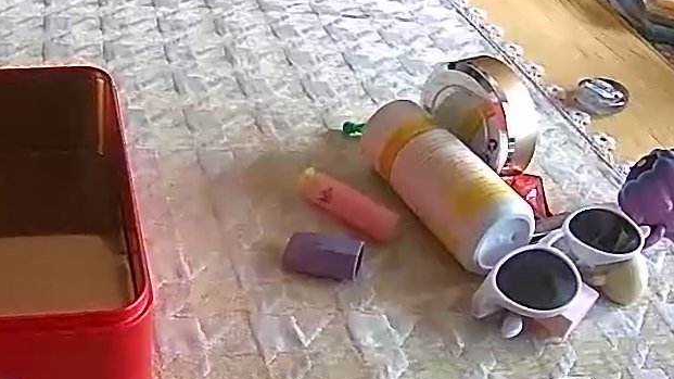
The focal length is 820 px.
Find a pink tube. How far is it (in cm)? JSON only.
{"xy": [348, 204], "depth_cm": 42.5}
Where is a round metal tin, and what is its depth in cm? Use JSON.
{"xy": [484, 115], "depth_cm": 43.7}
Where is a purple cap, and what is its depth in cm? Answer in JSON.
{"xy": [323, 256], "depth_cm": 38.7}
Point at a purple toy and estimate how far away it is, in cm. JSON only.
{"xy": [663, 186], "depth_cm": 42.3}
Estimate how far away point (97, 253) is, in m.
0.382
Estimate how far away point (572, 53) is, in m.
0.666
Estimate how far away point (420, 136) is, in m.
0.431
